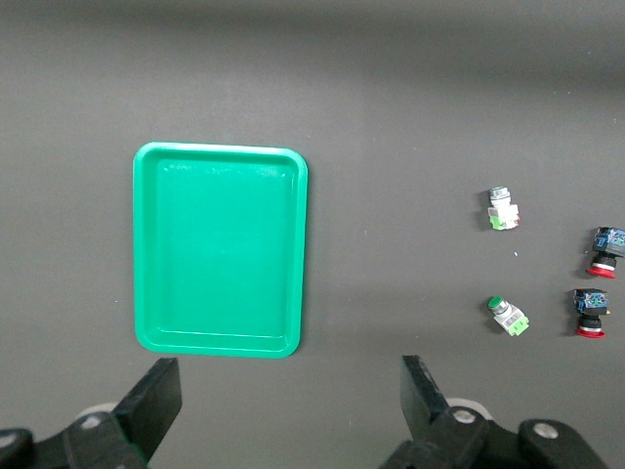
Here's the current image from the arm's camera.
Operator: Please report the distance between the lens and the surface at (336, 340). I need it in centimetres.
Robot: 63.5 cm
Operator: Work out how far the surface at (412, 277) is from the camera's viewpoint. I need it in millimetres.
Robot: 621 mm
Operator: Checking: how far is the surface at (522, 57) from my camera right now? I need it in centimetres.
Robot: 57.5 cm
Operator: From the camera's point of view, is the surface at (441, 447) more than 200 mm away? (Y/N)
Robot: N
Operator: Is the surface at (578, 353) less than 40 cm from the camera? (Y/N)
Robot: N
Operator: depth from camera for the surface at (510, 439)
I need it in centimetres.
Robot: 10.2 cm
